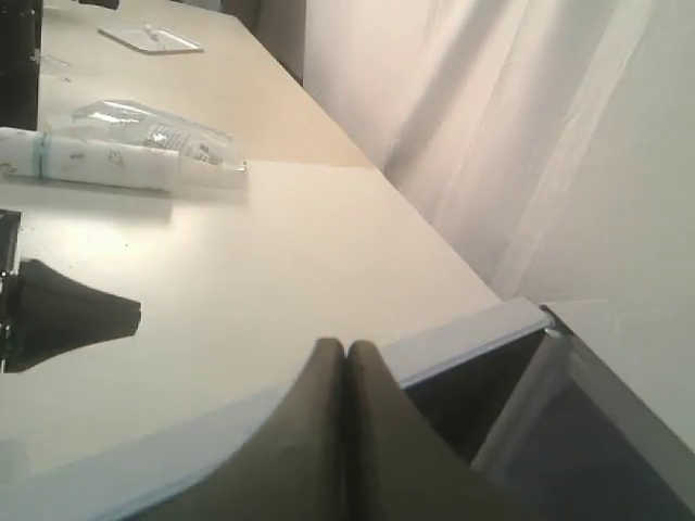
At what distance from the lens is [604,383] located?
30.5 centimetres

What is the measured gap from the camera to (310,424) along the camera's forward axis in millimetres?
81

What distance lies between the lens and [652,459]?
0.920 ft

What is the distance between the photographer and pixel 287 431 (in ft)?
0.259

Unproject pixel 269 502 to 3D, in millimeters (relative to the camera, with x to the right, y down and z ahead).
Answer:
(-9, 30, 61)

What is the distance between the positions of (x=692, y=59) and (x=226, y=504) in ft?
2.022

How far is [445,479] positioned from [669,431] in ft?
0.887

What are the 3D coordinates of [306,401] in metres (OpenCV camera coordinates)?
(-0.006, 0.027, 0.088)

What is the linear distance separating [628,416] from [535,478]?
0.276 ft

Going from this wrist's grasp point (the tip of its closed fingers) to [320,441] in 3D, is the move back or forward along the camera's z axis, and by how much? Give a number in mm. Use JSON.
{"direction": "back", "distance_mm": 43}

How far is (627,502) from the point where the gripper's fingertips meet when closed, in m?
0.257

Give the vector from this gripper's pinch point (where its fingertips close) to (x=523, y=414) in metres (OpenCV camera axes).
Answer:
(0.116, 0.083, 0.231)

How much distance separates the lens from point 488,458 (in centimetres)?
37.6

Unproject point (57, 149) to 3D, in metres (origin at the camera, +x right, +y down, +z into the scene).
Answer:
(-0.288, -0.088, 0.538)

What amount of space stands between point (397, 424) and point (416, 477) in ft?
0.045

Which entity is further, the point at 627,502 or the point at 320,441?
the point at 627,502

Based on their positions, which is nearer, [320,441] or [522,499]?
[320,441]

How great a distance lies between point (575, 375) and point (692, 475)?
0.074 metres

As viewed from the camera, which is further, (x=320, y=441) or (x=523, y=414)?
(x=523, y=414)

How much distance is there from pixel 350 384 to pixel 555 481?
296 millimetres

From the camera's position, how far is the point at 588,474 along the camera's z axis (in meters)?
0.314

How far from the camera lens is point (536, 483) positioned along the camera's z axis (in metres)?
0.346

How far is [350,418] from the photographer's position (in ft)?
0.323

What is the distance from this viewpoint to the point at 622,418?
0.968ft
